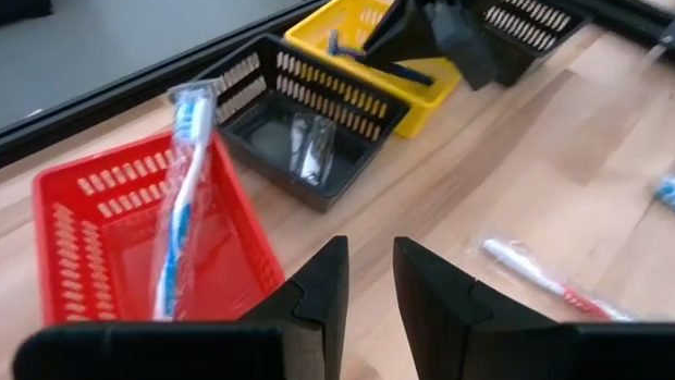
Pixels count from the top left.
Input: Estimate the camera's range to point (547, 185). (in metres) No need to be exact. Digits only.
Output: 0.31
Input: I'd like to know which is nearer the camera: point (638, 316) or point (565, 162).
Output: point (638, 316)
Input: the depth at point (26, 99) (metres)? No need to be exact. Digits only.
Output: 1.47
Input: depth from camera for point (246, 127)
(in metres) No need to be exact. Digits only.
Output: 0.32
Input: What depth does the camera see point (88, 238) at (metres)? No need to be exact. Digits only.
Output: 0.24
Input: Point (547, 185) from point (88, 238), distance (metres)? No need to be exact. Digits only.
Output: 0.36
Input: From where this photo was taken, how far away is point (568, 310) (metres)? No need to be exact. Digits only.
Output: 0.24
